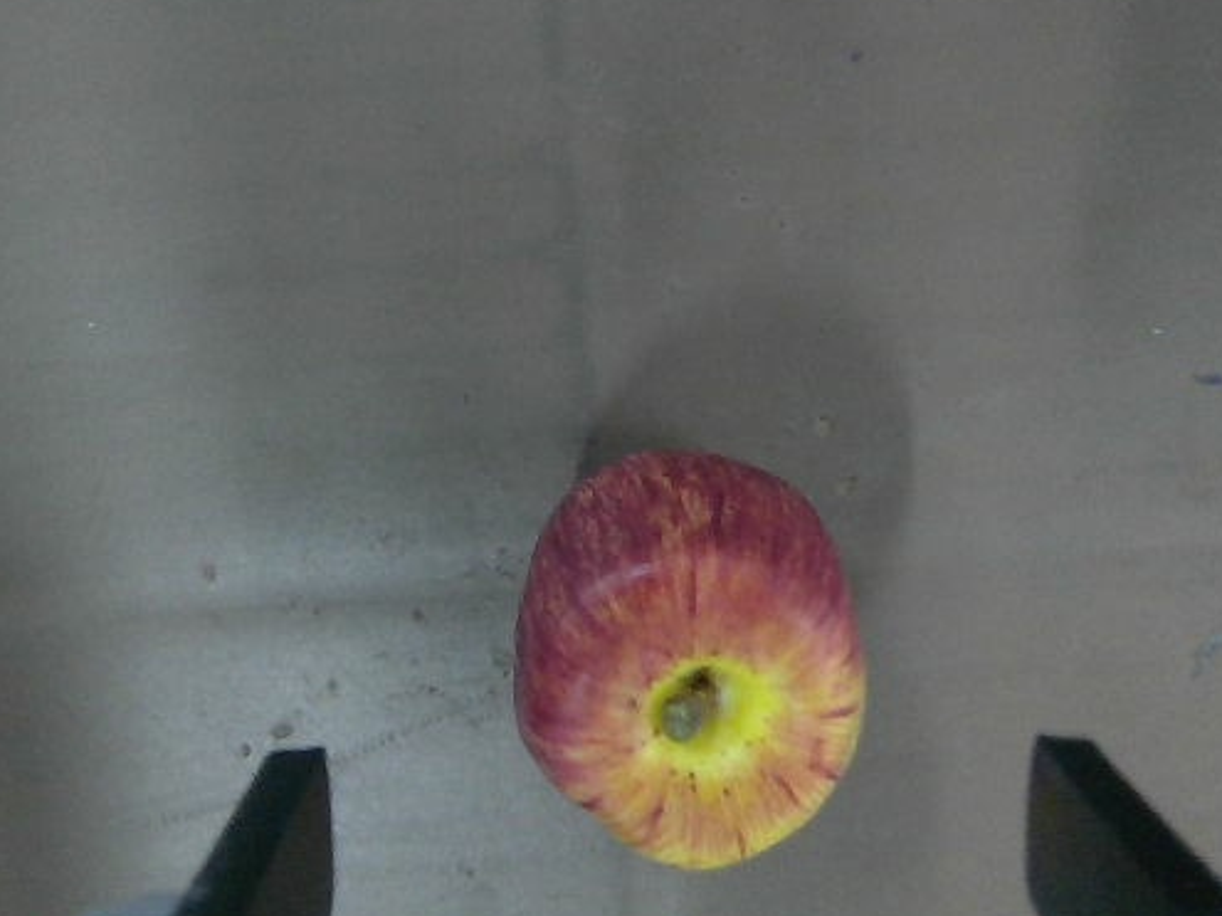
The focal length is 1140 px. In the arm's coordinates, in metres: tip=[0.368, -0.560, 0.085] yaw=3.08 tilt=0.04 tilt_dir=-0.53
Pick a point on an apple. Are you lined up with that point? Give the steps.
Apple: pixel (689, 655)
Spot straight below the gripper: (669, 708)
Gap right in the picture: about 0.003 m
Gap up in the picture: about 0.009 m
Picture right, in the arm's axes = (cos(yaw), sin(yaw)) = (cos(3.08), sin(3.08)) = (-0.998, 0.062)
Picture up, in the arm's axes = (-sin(yaw), cos(yaw)) = (-0.062, -0.998)
Move = gap right * picture right + gap up * picture up = 0.003 * (-0.998, 0.062) + 0.009 * (-0.062, -0.998) = (-0.004, -0.009) m
Target = tip + move = (0.368, -0.560) + (-0.004, -0.009) = (0.364, -0.569) m
Distance to move = sqrt((-0.004)^2 + (-0.009)^2) = 0.010 m
Lined up (within 0.02 m)? 0.010 < 0.02, so yes
